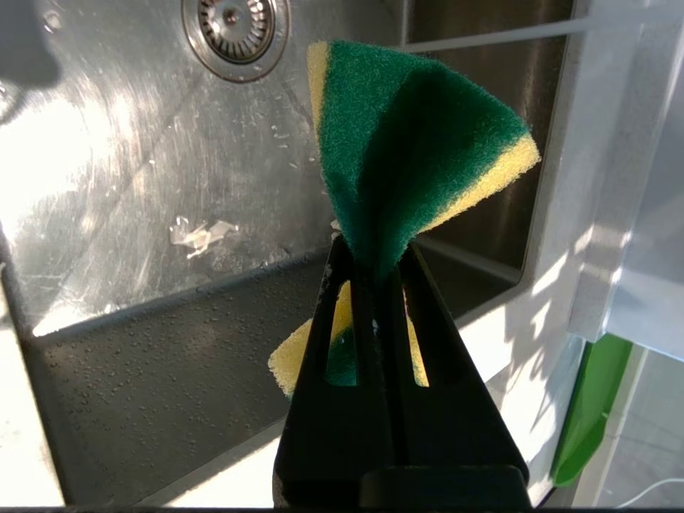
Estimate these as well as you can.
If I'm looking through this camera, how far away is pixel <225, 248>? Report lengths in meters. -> I'd estimate 0.491 meters.
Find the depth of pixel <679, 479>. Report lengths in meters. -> I'd say 1.044 meters.
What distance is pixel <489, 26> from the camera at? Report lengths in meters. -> I'd say 0.504 meters.
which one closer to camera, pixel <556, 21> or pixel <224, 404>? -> Pixel <224, 404> sits closer.
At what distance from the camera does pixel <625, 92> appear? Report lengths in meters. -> Close to 0.576 meters.
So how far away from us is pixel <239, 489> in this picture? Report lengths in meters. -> Somewhere near 0.304 meters.
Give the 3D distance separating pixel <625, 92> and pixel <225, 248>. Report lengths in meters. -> The distance is about 0.515 meters.
